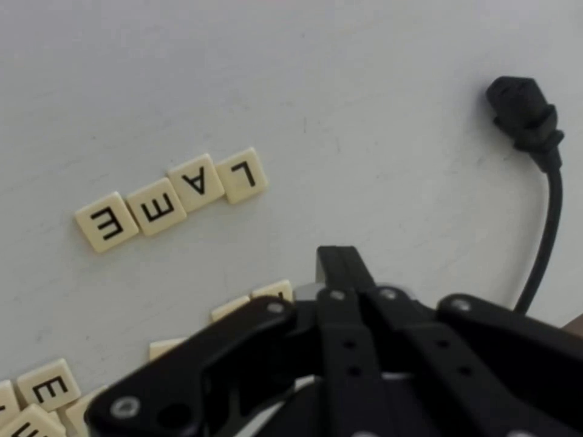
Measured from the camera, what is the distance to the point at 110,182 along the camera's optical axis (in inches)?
6.69

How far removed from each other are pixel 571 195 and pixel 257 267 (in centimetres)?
20.2

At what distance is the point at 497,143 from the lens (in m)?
0.248

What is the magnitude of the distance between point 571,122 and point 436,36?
0.357ft

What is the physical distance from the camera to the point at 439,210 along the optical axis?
242mm

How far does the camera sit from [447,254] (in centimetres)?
25.0

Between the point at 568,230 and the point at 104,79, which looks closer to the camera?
the point at 104,79

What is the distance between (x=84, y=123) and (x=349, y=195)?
0.397 ft

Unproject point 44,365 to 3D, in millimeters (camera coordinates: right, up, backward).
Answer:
(-99, -59, -173)

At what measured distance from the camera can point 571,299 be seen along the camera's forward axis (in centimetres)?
30.3

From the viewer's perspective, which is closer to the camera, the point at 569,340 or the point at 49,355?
the point at 569,340

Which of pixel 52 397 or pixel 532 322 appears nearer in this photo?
pixel 532 322

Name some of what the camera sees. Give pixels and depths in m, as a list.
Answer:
- L-A-M-E letter tiles (168, 199): 0.178 m

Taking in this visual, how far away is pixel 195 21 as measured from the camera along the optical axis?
0.171 metres

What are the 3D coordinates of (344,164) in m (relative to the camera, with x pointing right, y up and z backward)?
(0.024, 0.026, -0.212)

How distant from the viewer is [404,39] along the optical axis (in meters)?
0.212

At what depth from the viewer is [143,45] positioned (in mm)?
165

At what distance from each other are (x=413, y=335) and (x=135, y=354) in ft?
0.431
